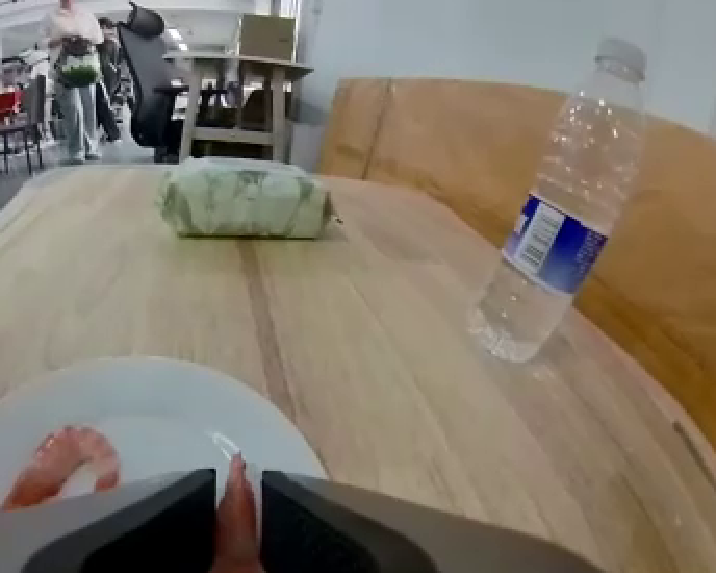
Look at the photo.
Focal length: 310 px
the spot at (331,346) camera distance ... 7.9 in
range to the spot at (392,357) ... 8.3 in
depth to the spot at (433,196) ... 30.1 in
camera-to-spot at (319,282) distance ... 10.5 in
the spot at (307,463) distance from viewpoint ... 4.6 in
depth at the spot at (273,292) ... 9.2 in
